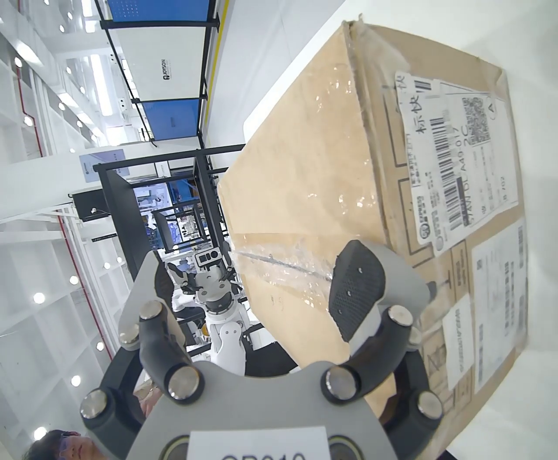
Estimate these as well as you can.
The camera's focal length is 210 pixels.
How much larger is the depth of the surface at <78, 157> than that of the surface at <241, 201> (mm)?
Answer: 2725 mm.
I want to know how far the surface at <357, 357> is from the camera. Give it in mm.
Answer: 61 mm.
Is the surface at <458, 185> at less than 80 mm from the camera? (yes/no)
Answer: No.
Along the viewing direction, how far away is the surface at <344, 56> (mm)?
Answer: 85 mm.
